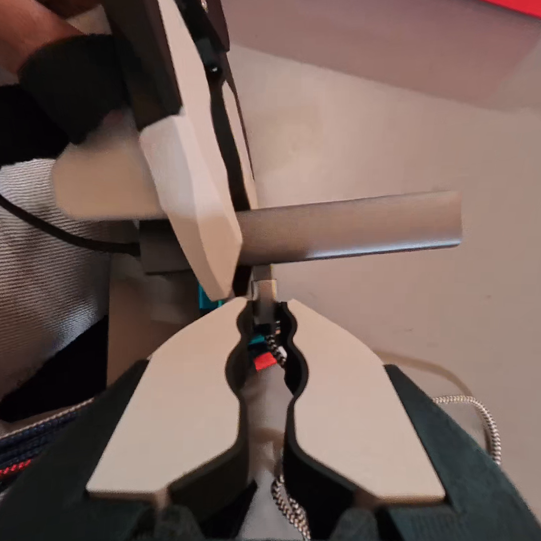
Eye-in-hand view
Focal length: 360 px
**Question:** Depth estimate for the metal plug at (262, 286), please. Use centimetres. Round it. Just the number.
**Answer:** 14

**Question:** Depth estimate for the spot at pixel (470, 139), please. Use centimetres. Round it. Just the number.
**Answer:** 26

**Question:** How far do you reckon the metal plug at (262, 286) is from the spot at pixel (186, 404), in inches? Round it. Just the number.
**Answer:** 3

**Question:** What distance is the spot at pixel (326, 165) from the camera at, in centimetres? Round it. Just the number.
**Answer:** 22

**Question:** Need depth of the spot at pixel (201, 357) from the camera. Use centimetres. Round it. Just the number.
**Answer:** 9

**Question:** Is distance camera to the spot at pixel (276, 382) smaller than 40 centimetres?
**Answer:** Yep

